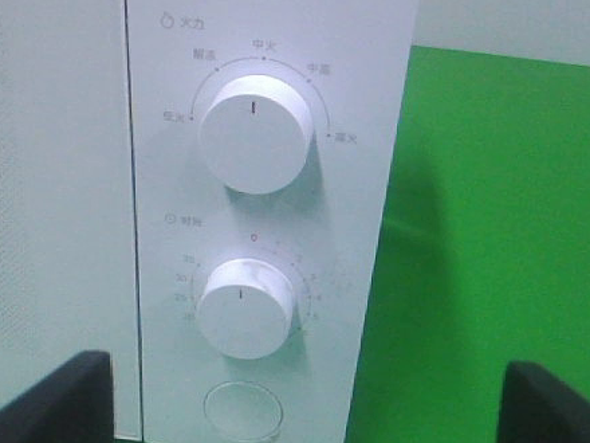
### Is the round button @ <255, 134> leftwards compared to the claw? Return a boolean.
True

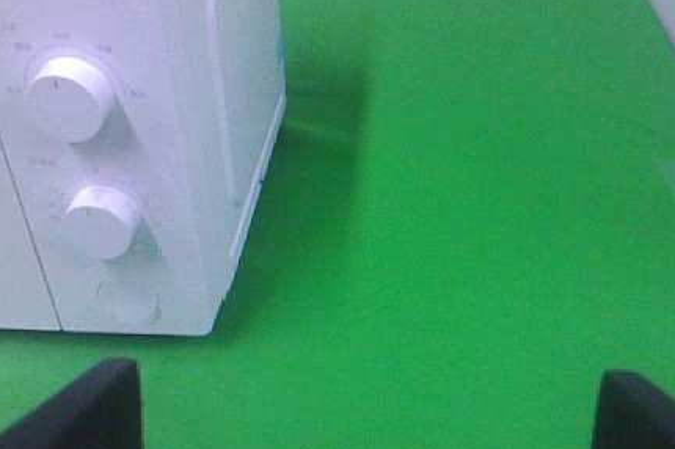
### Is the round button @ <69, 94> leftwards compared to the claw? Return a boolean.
True

